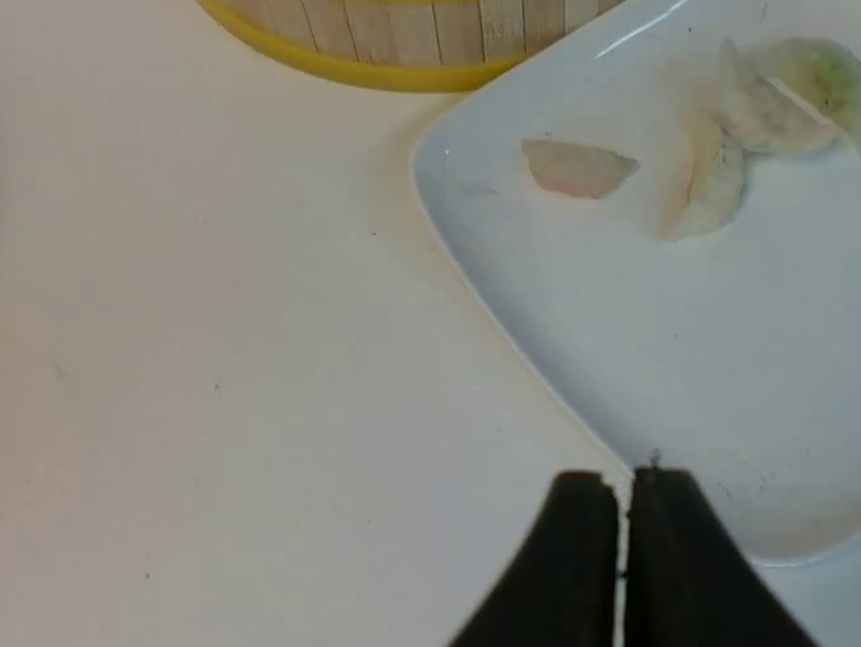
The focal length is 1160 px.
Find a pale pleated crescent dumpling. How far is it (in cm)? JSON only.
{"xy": [579, 171], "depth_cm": 48.9}
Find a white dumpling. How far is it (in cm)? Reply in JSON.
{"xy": [769, 119], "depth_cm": 50.5}
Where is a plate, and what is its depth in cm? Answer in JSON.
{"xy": [804, 352], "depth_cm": 45.3}
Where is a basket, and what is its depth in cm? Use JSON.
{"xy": [424, 22], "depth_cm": 47.6}
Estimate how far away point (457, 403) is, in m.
0.440
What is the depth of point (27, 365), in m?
0.443
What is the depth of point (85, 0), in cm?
53.4
